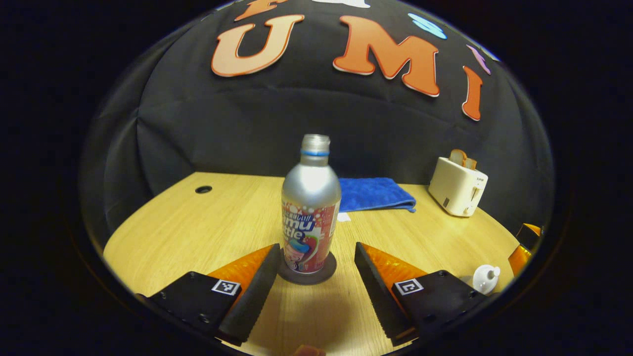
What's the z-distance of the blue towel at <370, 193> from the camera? Around 40.3 cm.
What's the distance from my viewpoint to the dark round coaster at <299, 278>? Looks like 15.8 cm.
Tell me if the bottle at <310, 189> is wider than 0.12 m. No.
